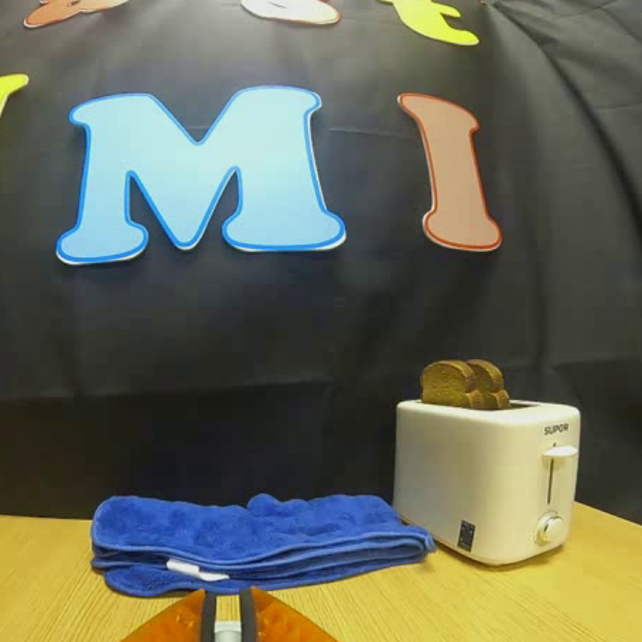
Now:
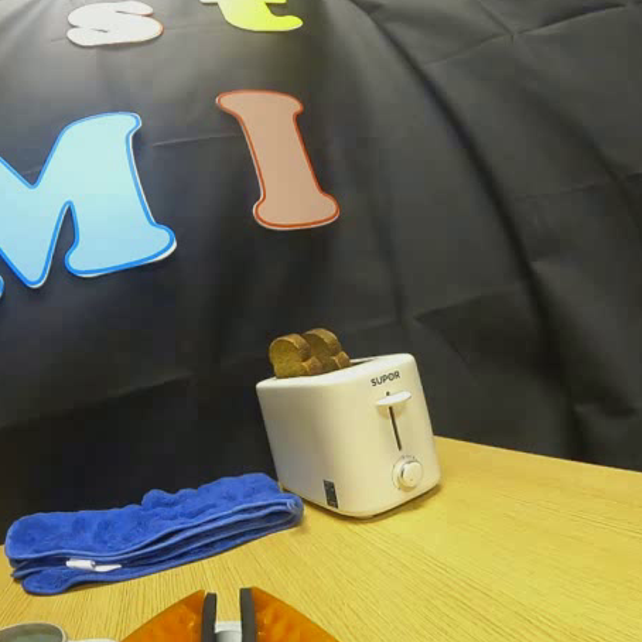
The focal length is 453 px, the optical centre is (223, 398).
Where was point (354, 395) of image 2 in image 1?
[524, 440]
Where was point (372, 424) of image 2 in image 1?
[533, 474]
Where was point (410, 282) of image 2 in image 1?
[555, 328]
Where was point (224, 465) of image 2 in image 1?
[340, 482]
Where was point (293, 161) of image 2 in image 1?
[466, 178]
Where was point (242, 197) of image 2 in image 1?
[412, 203]
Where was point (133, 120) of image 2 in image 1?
[313, 99]
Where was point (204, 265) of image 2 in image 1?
[364, 266]
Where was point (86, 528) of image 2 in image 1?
[187, 524]
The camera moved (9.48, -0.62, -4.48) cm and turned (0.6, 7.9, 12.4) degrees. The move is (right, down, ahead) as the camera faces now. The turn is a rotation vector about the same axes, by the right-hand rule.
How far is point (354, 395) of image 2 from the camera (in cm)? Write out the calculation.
Match in image 1: (524, 440)
Lens distortion: too large to triangulate
Estimated depth ~ 40.4 cm
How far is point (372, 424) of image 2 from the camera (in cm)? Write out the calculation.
Match in image 1: (533, 474)
Lens distortion: too large to triangulate
Estimated depth ~ 40.6 cm
